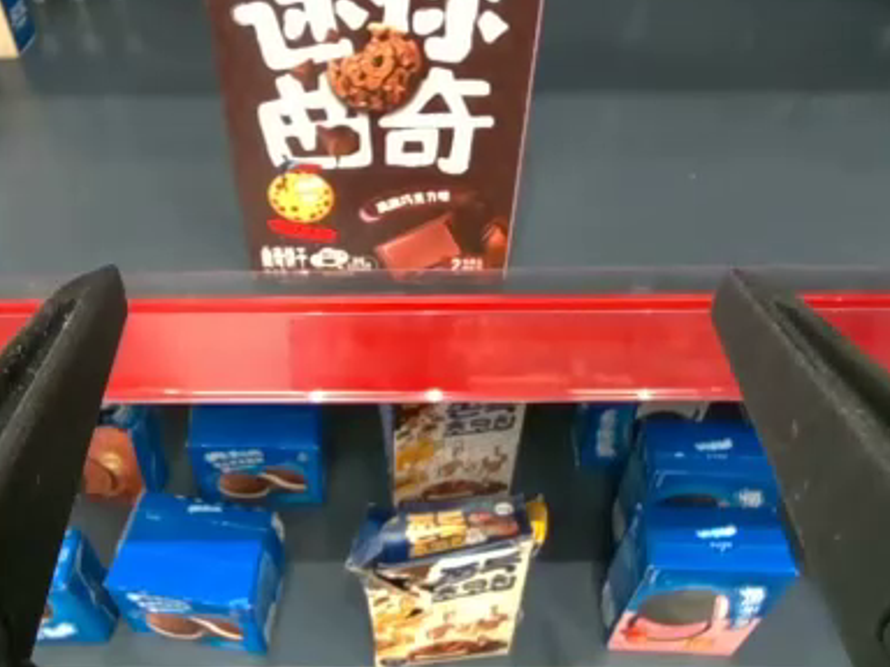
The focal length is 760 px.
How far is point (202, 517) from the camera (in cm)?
58.3
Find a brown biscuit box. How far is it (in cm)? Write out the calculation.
Position in the image: (371, 1)
Endpoints: (225, 93), (529, 93)
Span in the image = 529 − 225 = 304 px
Physical span ≈ 8.9 cm
Distance from the camera = focal length × physical span ÷ span in the image = 760 × 8.9 ÷ 304 = 22.2 cm
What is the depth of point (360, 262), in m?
0.266
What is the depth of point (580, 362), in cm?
27.8
